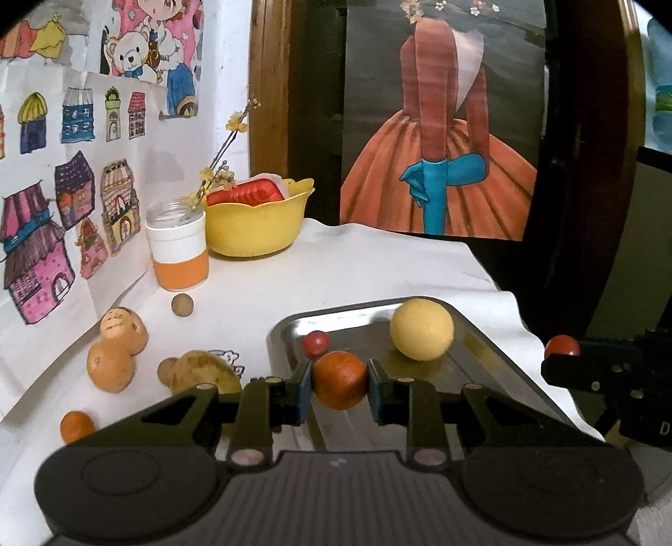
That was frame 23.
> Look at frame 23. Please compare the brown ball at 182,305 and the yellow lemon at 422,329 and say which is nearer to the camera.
yellow lemon
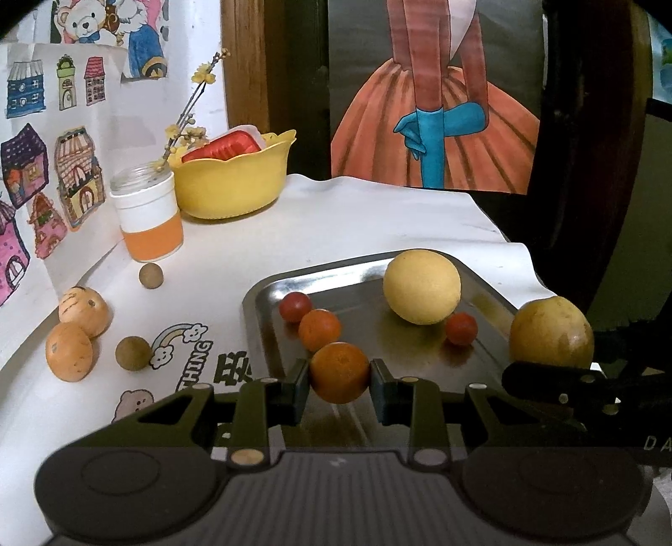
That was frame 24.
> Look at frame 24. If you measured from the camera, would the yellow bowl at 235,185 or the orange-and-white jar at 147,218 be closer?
orange-and-white jar
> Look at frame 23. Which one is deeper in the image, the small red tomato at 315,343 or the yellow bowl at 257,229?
yellow bowl
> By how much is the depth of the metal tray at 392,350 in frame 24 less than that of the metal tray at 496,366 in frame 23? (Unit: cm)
4.4
